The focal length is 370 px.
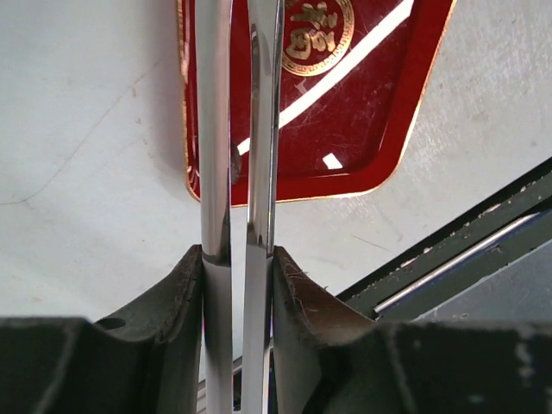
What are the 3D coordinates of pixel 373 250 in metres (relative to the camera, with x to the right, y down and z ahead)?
(0.100, 0.045, 0.396)

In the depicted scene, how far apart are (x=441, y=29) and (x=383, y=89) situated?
0.050 metres

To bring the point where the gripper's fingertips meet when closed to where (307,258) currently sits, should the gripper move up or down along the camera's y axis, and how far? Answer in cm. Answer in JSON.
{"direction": "down", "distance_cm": 3.3}

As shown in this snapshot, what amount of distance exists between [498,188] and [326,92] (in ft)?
0.770

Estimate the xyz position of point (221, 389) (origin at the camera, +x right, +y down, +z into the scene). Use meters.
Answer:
(-0.017, 0.058, 0.115)

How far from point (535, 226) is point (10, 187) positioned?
0.520 meters

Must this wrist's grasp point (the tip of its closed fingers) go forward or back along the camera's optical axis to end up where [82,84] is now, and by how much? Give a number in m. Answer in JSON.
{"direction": "forward", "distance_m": 0.065}

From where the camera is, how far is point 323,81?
260mm

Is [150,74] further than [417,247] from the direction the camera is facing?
No

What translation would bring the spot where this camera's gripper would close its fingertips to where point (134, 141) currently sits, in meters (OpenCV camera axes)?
(-0.082, -0.063, 0.097)

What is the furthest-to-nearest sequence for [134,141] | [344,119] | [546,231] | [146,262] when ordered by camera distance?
1. [546,231]
2. [146,262]
3. [344,119]
4. [134,141]

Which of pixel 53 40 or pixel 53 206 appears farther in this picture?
pixel 53 206

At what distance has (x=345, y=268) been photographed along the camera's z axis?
1.314 feet

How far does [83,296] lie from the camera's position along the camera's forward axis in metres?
0.317

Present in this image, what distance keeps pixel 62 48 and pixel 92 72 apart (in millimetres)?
20

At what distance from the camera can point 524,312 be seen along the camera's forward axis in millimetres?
586

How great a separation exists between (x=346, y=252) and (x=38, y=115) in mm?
294

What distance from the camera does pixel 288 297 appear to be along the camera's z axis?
0.302 ft

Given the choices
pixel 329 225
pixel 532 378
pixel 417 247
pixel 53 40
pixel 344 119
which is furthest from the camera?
pixel 417 247

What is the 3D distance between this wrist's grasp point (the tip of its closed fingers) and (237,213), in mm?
162

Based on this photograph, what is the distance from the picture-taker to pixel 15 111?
0.692 ft

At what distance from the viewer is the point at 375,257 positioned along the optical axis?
40.4cm

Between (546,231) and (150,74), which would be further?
(546,231)

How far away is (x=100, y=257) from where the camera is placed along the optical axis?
0.297 metres

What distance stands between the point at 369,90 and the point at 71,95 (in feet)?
0.664

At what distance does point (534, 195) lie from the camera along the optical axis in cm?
41.3

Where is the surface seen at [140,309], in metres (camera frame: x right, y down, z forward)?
(-0.030, 0.023, 0.080)
